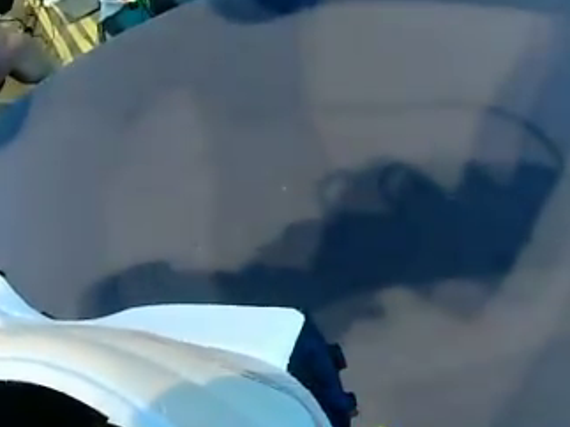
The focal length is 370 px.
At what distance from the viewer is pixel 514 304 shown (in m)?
0.32

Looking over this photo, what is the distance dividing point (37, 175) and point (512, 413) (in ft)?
2.17

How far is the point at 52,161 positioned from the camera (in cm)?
43.0

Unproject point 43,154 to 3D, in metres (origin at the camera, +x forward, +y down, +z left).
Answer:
(0.435, -0.098, 0.335)

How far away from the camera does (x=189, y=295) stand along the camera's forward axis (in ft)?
1.23

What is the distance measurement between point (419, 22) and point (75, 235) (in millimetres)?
470

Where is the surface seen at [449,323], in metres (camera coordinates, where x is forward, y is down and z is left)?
(0.329, 0.106, -0.160)

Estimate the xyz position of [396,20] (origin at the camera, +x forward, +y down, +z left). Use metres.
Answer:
(0.375, -0.228, -0.114)

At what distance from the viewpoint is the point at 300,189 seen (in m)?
0.37

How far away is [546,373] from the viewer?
0.990ft

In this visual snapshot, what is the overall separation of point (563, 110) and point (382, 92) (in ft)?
0.71

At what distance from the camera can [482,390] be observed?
31.3 centimetres

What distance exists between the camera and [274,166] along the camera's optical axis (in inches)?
14.81

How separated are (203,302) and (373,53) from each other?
0.32 metres

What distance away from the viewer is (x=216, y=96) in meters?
0.40

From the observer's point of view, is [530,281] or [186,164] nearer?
[530,281]

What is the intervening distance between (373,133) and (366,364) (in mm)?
232

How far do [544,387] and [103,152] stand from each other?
1.894 feet

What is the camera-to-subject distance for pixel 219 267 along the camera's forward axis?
37.4 centimetres

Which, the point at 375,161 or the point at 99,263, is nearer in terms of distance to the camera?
the point at 375,161

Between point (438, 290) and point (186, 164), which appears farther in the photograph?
point (186, 164)
